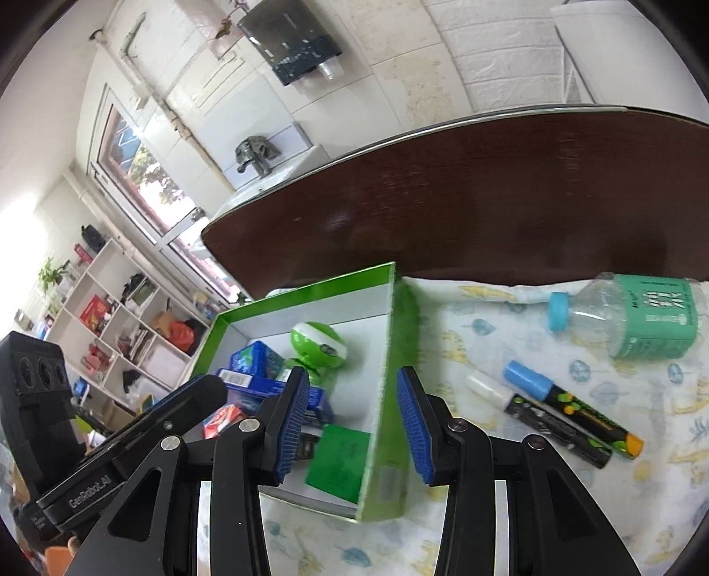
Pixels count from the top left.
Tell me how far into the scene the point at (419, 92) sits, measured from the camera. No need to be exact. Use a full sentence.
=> The point at (419, 92) sits 507 mm from the camera.
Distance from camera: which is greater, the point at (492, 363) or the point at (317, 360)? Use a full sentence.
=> In this photo, of the point at (492, 363) and the point at (317, 360), the more distant one is the point at (317, 360).
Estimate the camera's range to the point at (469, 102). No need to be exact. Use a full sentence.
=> From the viewpoint of this photo, the point at (469, 102) is 482 mm away.
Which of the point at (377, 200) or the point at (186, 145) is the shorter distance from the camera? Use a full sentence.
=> Comparing how far the point at (377, 200) and the point at (186, 145) are from the camera, the nearer is the point at (377, 200).
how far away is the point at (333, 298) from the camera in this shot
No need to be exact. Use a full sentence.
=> Relative to the camera, the point at (333, 298) sits at a depth of 300 mm.
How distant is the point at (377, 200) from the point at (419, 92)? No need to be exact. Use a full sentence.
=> Between the point at (419, 92) and the point at (377, 200), the distance is 538 mm.
